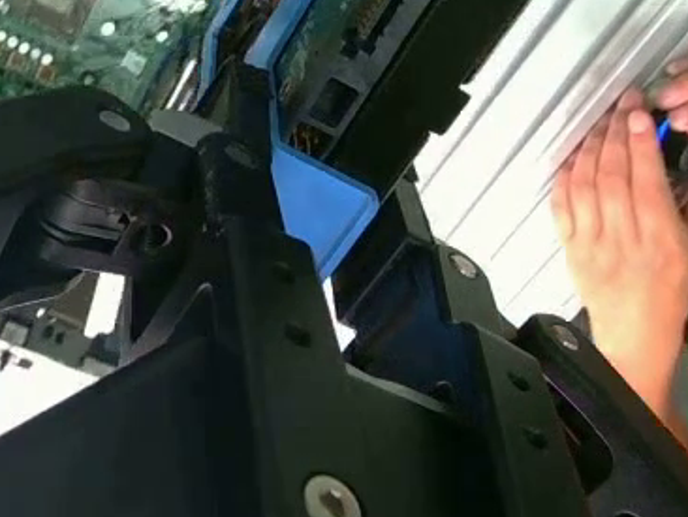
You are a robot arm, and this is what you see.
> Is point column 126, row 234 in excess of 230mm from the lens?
No
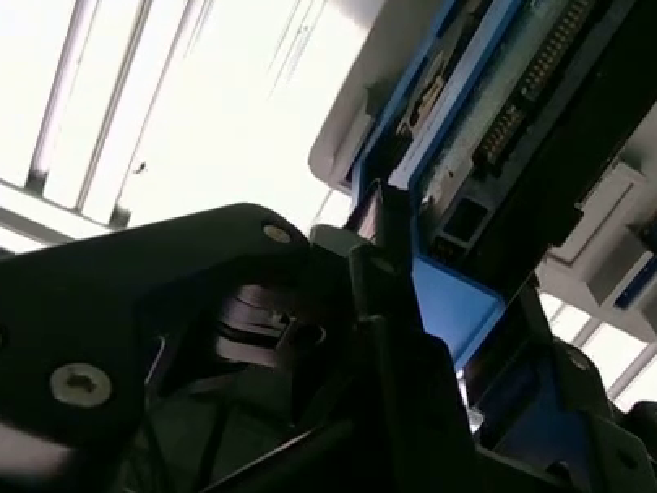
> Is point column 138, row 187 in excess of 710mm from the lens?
No
